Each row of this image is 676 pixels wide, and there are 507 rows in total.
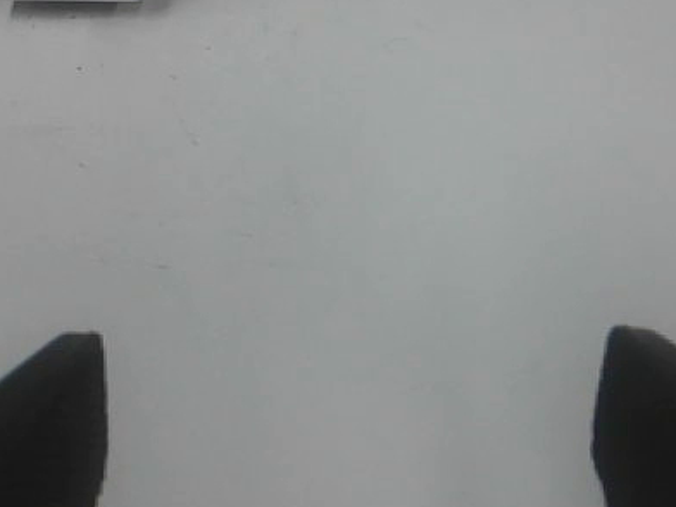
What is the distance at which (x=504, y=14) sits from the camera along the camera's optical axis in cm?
52.9

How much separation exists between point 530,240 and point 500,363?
7.1 centimetres

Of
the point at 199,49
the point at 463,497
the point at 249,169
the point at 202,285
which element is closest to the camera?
the point at 463,497

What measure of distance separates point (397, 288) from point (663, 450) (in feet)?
1.03

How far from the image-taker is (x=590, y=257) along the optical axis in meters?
0.42

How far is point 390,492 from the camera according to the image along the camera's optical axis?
1.186 ft

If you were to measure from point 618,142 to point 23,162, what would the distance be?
322mm

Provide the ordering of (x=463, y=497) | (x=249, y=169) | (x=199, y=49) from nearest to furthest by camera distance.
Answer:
(x=463, y=497) → (x=249, y=169) → (x=199, y=49)

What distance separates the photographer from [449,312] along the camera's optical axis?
0.41 meters

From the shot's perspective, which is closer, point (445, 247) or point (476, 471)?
point (476, 471)

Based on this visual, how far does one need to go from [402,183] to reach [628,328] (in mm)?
133

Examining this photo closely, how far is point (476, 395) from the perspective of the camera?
0.38 metres

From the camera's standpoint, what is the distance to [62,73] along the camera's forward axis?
0.50 m

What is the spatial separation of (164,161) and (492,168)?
17.6 centimetres

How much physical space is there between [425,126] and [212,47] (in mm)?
140

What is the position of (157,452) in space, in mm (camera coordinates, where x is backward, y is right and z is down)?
(-373, -75, 82)

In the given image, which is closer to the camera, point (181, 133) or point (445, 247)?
point (445, 247)

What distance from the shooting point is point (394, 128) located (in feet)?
1.55

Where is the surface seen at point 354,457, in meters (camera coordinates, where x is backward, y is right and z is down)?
(-0.369, 0.007, 0.084)

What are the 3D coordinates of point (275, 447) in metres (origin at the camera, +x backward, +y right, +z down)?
(-0.373, -0.026, 0.081)

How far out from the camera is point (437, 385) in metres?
0.39

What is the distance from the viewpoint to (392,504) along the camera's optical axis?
0.36m

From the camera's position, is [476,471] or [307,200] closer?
[476,471]
